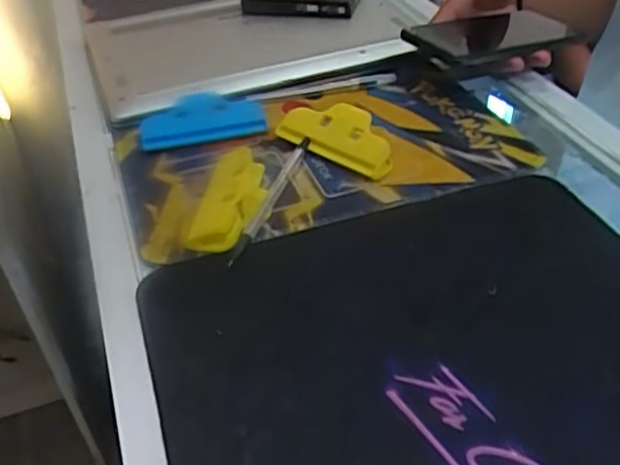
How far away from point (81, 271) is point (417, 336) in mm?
974

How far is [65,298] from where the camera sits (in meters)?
1.203

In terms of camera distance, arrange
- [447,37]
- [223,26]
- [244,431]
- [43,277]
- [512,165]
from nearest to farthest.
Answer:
[244,431] → [512,165] → [447,37] → [223,26] → [43,277]

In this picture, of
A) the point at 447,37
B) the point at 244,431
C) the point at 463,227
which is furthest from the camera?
the point at 447,37

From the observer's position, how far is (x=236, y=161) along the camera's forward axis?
0.486 metres

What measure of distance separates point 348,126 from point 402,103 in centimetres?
8.7

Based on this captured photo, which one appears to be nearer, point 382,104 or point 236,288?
point 236,288

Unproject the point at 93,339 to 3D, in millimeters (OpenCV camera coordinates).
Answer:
(-395, 194, 1197)

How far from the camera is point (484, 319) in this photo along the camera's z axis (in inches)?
14.54

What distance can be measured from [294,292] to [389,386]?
0.295ft

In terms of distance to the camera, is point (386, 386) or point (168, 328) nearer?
point (386, 386)

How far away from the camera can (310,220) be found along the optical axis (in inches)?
17.84

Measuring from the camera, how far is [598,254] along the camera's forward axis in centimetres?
39.1

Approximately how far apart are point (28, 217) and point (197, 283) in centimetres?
93.2

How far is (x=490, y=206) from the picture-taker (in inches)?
17.82

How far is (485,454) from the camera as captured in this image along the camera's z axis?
0.995 ft

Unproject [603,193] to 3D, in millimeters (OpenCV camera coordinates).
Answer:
(334, -44, 746)

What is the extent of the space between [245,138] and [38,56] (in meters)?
0.905

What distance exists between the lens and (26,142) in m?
1.393

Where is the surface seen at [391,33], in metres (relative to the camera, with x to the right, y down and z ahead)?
(0.078, -0.190, 0.627)

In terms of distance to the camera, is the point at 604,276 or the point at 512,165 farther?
the point at 512,165

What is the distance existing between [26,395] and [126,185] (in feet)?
4.127

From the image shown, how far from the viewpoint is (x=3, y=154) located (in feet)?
4.087
